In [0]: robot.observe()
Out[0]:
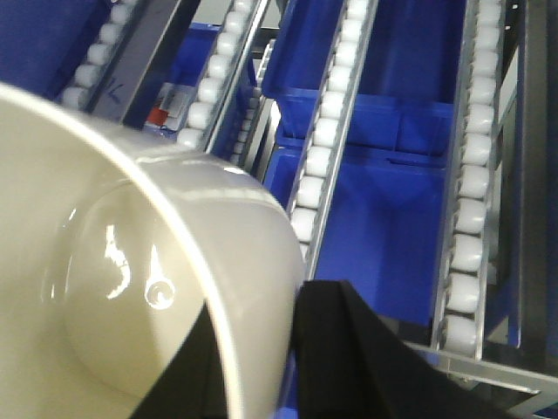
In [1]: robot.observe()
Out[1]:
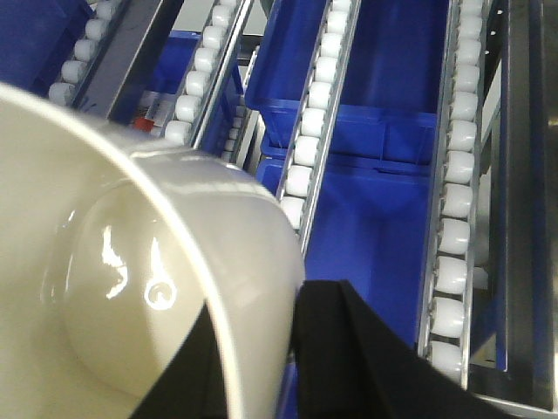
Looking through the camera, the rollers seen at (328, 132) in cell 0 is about 46 cm away.
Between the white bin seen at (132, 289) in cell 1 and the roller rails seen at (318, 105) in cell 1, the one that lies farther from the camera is the roller rails.
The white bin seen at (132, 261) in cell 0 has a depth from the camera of 17 cm.
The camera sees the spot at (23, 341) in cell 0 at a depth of 15 cm.
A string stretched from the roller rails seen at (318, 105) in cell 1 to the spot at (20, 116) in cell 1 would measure 38 cm.
